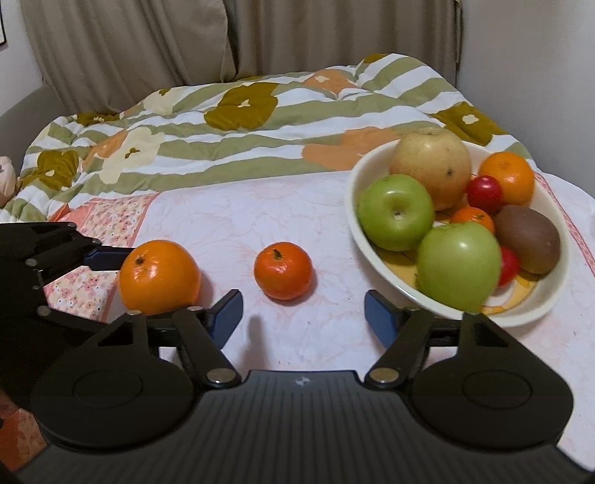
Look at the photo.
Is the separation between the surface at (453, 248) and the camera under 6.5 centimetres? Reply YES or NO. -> NO.
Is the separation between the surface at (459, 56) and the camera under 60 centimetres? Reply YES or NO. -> NO.
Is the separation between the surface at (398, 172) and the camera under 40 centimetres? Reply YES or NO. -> YES.
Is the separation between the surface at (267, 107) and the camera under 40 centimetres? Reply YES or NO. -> NO.
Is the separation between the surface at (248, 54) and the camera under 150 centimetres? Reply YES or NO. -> YES.
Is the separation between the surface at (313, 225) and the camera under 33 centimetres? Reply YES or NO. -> YES.
